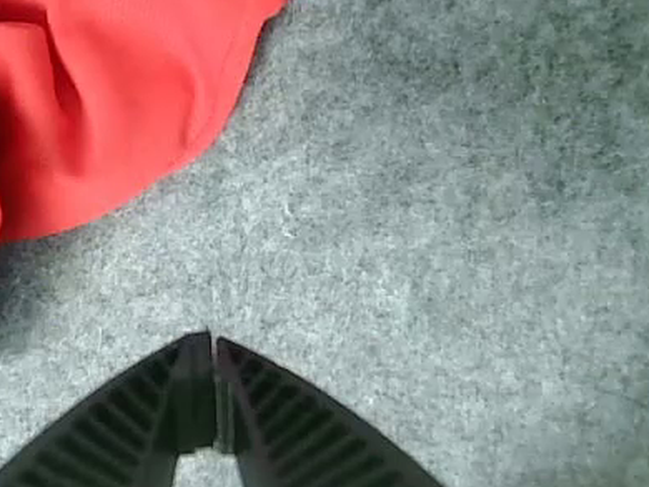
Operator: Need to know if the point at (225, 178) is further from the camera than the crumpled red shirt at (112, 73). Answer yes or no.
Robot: Yes
